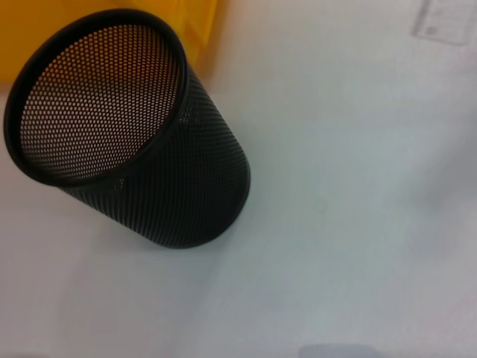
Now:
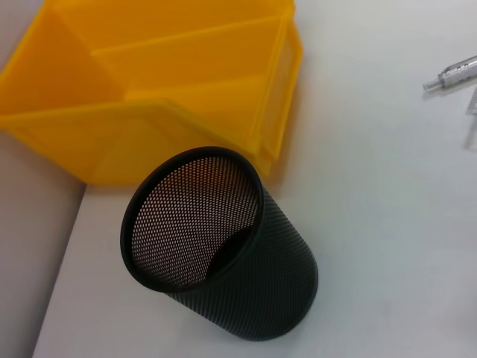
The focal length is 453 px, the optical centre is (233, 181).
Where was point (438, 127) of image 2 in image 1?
[386, 12]
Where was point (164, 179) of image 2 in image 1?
[61, 54]
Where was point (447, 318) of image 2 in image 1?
[385, 215]
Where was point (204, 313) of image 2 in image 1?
[117, 215]
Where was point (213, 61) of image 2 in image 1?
out of view
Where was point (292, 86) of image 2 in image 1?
out of view
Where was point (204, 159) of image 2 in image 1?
[112, 28]
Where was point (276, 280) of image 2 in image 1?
[203, 176]
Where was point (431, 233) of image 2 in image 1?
[373, 127]
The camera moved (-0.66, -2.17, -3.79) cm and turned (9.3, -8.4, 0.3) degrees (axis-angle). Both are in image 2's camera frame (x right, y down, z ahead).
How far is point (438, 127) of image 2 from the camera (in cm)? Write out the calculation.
Match in image 1: (386, 12)
Lens distortion: small
Without the rotation = (386, 12) rotated by (-9.3, 8.4, -0.3) degrees = (454, 83)
Parallax in y = 83 - 127 = -44 px
Pixels from centre = 83 - 181 = -98 px
Depth = (focal length * move down - pixels from centre * move ahead) / parallax = (453 * (-2.17) - (-98) * (-3.79)) / (-44) = (-983.01 - 371.42) / (-44) = -1354.43 / (-44) = 30.8 cm
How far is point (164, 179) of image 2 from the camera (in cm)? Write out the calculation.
Match in image 1: (61, 54)
Lens distortion: small
Without the rotation = (61, 54) rotated by (-9.3, 8.4, -0.3) degrees = (137, 135)
Parallax in y = 135 - 179 = -44 px
Pixels from centre = 135 - 181 = -46 px
Depth = (focal length * move down - pixels from centre * move ahead) / parallax = (453 * (-2.17) - (-46) * (-3.79)) / (-44) = (-983.01 - 174.34) / (-44) = -1157.35 / (-44) = 26.3 cm
